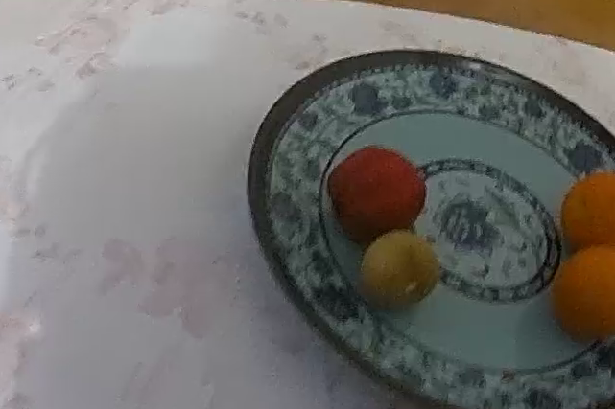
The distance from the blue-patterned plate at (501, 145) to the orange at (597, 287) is 9 cm.
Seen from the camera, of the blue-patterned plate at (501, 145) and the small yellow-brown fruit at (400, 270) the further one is the blue-patterned plate.
